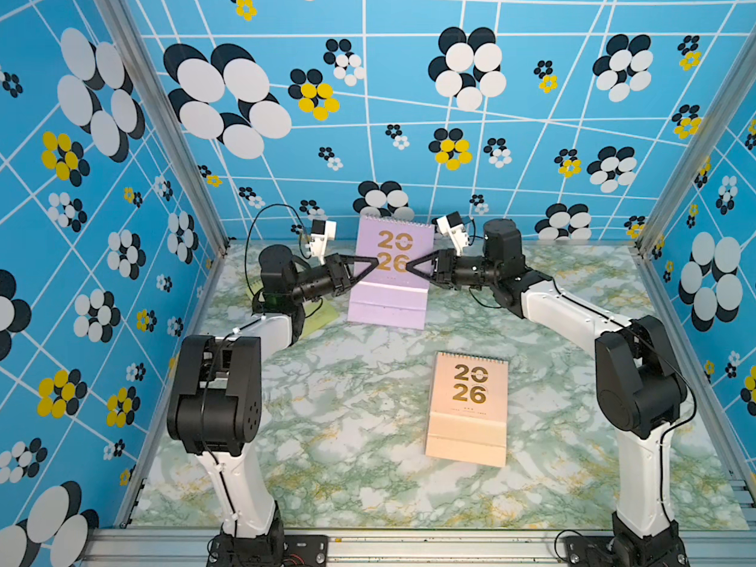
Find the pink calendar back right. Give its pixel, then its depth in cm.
(468, 402), 88.2 cm
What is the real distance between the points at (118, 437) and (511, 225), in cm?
83.8
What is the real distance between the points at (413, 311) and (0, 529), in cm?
68.8
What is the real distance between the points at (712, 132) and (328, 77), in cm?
83.3
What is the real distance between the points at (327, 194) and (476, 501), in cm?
78.7
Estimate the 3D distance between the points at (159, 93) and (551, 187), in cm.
92.1
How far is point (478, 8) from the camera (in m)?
0.825
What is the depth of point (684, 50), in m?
0.874
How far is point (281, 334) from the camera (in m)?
0.708
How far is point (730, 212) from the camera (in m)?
0.958
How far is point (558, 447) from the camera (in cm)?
87.3
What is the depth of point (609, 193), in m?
1.136
